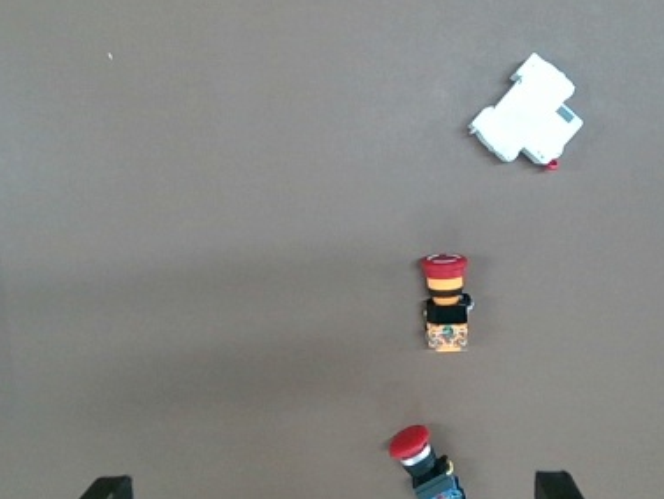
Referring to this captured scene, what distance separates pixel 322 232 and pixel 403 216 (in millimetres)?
70

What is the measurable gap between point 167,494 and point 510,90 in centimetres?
46.4

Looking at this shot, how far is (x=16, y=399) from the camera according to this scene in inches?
24.69

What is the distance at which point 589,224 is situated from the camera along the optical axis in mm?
555

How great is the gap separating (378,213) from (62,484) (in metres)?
0.378

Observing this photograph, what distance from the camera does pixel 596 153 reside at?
0.547 m

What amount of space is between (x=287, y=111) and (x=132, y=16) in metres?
0.150

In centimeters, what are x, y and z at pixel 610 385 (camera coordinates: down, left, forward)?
(11.7, -24.0, 57.0)

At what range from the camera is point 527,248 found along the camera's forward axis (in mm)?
563

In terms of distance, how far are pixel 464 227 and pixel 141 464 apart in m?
0.357

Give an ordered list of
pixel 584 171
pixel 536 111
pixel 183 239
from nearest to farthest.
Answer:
1. pixel 536 111
2. pixel 584 171
3. pixel 183 239

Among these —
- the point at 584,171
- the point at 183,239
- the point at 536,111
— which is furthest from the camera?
the point at 183,239

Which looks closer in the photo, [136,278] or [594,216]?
[594,216]

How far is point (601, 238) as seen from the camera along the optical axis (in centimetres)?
55.5

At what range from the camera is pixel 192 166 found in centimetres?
58.4

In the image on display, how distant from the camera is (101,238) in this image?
600 mm

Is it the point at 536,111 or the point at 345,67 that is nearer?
the point at 536,111

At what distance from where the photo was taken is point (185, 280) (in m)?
0.597

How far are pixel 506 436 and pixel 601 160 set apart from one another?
0.250m

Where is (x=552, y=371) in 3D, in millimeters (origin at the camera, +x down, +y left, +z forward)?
(105, -190, 574)

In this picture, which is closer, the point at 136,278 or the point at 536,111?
the point at 536,111

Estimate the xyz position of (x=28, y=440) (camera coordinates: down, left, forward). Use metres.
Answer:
(0.171, 0.271, 0.631)

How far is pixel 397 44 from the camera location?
55.3 centimetres
